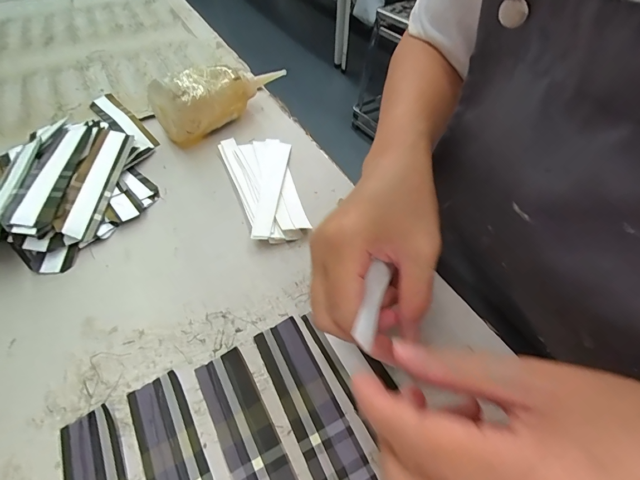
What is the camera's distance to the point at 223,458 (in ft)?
0.672

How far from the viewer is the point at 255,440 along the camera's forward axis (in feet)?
0.693

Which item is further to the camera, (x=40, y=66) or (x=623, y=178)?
(x=40, y=66)

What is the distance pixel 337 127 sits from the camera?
2.069 metres

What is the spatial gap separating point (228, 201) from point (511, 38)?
0.252 meters

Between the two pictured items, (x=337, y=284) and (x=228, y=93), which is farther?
(x=228, y=93)

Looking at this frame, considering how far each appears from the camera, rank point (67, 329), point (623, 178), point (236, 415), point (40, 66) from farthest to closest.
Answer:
1. point (40, 66)
2. point (67, 329)
3. point (236, 415)
4. point (623, 178)

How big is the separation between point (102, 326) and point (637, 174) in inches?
12.60

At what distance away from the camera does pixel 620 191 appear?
152 millimetres

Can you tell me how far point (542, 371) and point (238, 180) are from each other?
0.292 m

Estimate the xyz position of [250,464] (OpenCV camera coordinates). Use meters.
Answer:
(-0.040, 0.127, 0.203)

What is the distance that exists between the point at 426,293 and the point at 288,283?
115 mm

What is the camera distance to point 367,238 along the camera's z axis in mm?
191

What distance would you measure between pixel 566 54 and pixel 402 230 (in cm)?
11.0

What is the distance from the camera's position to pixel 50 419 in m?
0.219

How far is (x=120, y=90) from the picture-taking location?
46.9 centimetres

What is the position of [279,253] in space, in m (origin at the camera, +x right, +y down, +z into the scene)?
(-0.034, 0.011, 0.300)

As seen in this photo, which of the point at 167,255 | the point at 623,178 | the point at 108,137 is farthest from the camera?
the point at 108,137

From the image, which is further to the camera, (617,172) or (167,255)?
(167,255)

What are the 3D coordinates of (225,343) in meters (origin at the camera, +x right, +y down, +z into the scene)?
(-0.066, 0.073, 0.250)

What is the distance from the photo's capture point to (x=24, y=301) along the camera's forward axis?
27.3 centimetres

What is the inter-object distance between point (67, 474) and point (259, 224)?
20.0cm

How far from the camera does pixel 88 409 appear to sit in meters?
0.222
